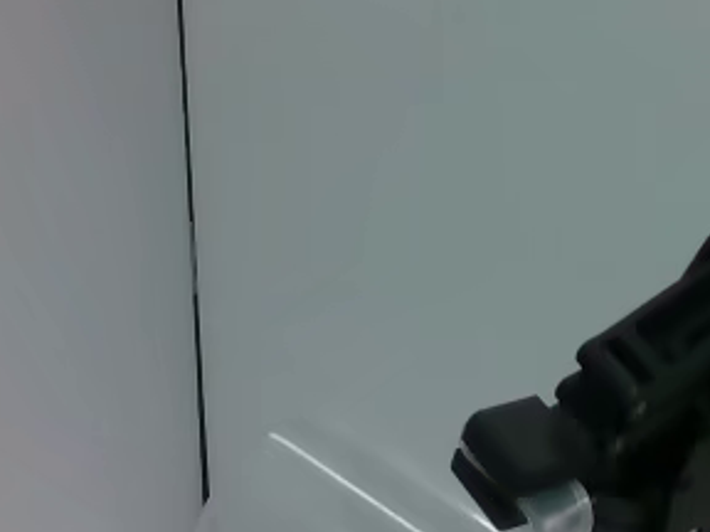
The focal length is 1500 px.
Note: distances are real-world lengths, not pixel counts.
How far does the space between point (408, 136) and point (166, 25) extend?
159 mm

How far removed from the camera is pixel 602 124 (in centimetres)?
84.7

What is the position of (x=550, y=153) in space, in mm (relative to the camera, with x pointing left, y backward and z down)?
(-113, -859, -65)

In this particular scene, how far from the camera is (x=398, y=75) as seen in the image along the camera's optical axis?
879 mm

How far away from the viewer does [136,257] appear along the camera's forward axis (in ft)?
2.85

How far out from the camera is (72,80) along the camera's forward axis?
31.33 inches

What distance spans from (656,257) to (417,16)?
7.73 inches

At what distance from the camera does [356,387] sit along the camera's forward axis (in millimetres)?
921

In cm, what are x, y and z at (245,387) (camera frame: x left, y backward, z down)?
(6.9, -94.4, 7.6)

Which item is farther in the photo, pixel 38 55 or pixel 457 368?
pixel 457 368

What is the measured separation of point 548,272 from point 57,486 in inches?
11.81

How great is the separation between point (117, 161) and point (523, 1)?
247 millimetres

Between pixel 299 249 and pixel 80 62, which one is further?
pixel 299 249

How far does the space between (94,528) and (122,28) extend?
0.28 metres

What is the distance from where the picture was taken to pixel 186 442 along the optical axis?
3.075 feet

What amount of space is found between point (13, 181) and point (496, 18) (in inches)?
11.43

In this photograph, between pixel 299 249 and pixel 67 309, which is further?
pixel 299 249

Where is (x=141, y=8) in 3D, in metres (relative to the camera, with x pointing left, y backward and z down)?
(0.123, -0.868, -0.149)

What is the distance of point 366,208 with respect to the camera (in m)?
0.90

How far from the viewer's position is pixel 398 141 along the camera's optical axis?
2.906 ft

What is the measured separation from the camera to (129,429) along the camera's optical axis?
86.4 cm
